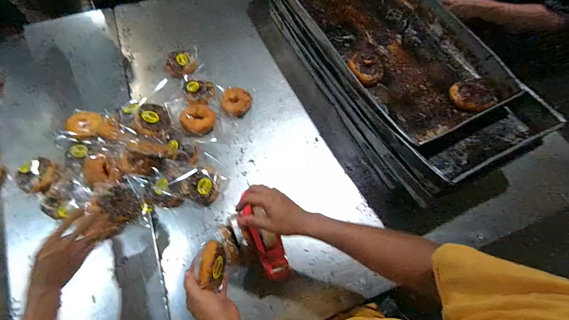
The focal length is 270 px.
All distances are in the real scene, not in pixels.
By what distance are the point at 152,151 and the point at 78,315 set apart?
0.386 metres

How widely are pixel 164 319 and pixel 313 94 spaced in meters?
0.744

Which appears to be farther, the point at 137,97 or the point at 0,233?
the point at 137,97

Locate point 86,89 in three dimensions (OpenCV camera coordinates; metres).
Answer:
(-0.614, -0.217, 0.844)

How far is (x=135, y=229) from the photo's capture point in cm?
67.2

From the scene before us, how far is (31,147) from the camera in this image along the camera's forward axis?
2.421 feet

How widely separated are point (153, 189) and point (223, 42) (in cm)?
57.2

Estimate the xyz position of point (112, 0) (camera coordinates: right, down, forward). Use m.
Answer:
(-0.816, -0.759, 1.295)

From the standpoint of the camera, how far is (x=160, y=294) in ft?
2.043

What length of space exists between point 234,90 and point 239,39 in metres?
0.266

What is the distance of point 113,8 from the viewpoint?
101.4 centimetres

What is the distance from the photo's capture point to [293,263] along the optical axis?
2.139ft

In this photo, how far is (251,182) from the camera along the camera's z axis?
29.36 inches

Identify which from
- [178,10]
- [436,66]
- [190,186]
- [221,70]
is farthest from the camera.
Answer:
[178,10]

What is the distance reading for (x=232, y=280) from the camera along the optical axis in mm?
620

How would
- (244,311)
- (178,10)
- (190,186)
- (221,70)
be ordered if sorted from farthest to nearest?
(178,10) > (221,70) > (190,186) > (244,311)

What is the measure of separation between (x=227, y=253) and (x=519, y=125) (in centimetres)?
76.7

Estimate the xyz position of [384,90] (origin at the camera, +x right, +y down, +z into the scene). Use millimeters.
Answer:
(261, -182, 711)

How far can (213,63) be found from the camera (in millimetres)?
914

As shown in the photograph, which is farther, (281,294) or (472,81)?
(472,81)

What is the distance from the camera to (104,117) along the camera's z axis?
76.1cm

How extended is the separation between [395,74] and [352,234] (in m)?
0.480

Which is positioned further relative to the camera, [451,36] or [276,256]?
[451,36]
